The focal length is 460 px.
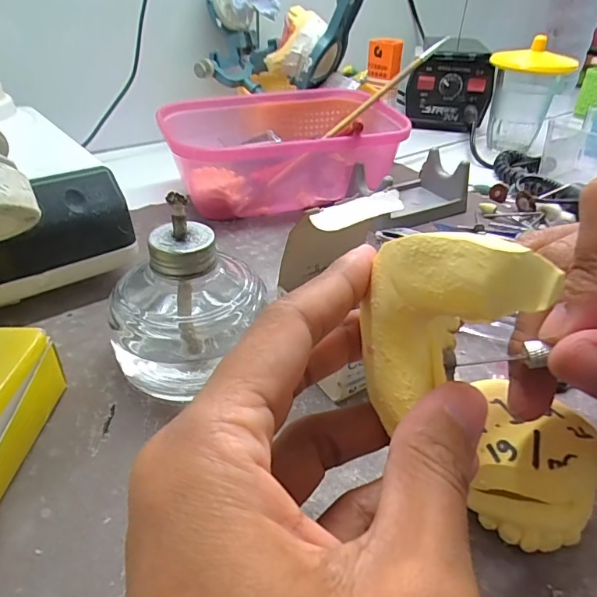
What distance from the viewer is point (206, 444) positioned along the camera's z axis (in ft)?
0.286

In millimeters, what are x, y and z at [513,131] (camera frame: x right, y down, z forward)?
(243, -188, 517)

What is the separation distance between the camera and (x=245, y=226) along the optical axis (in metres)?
0.356

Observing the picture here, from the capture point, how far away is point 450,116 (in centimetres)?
58.2

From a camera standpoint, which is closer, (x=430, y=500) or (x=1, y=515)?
(x=430, y=500)

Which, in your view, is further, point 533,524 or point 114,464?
point 114,464

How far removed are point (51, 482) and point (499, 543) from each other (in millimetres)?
168

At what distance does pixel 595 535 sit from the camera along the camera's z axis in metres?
0.168

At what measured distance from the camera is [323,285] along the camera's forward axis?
0.122 m

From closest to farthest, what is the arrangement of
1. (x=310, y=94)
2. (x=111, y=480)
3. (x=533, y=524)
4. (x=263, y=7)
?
(x=533, y=524) → (x=111, y=480) → (x=310, y=94) → (x=263, y=7)

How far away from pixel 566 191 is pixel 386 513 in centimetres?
37.1

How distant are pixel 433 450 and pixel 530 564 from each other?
9.4 cm

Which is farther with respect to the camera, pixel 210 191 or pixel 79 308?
pixel 210 191

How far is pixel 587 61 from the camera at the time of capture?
31.86 inches

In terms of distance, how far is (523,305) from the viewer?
97 mm

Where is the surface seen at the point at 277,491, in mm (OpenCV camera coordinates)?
(-4, 37, 88)

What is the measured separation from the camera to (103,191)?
0.841 feet

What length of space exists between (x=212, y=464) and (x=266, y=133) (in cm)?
38.1

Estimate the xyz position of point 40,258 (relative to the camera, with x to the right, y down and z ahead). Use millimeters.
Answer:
(-137, -21, 244)

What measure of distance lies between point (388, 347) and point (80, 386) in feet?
0.523

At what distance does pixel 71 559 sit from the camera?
15.5 cm

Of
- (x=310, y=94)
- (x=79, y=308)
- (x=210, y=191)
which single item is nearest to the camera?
(x=79, y=308)

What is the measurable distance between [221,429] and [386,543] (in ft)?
0.124
